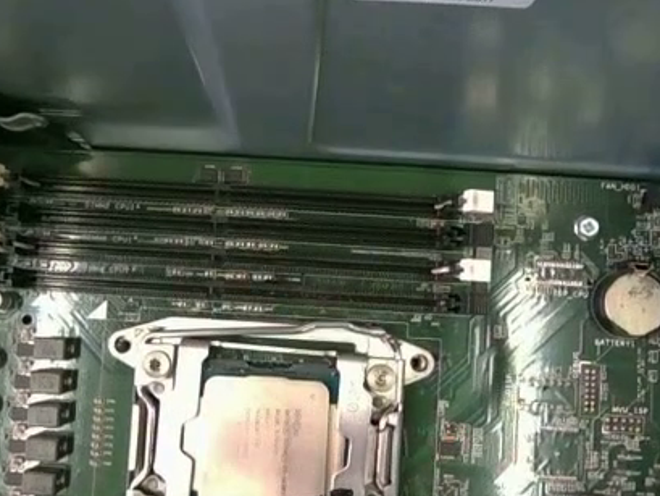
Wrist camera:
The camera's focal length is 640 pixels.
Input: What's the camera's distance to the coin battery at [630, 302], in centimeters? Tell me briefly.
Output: Estimated at 20.5 cm.
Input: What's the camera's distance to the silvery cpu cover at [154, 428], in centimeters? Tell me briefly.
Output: Somewhere near 19.1 cm.
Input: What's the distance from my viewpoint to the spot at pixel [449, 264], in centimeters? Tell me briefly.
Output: Approximately 19.9 cm.
